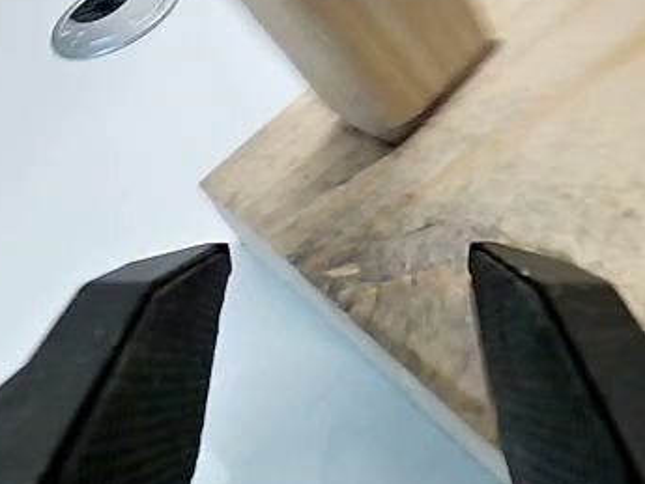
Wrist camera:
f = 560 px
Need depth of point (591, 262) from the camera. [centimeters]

10.0 cm.

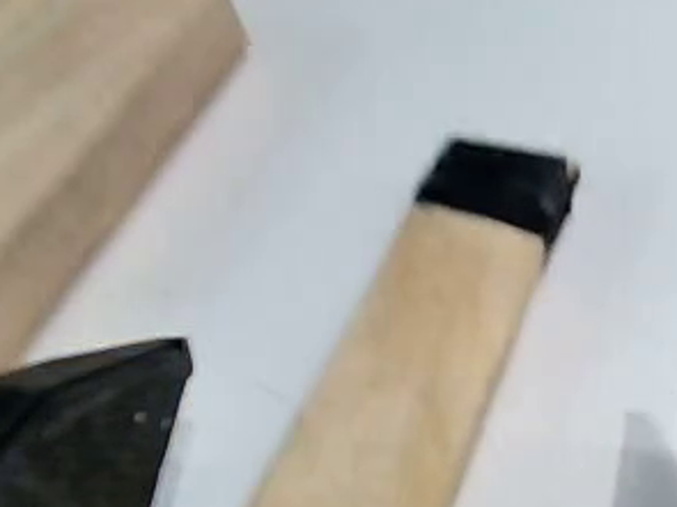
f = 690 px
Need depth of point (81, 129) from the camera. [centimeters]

12.9 cm.

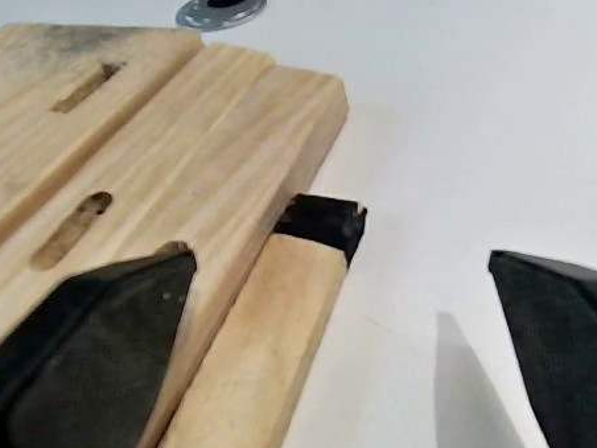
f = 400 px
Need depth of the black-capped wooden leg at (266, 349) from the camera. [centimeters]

10.4 cm.

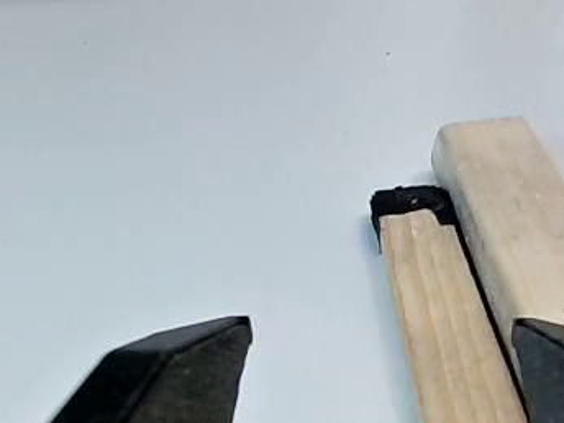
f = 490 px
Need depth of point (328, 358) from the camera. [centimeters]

13.4 cm.

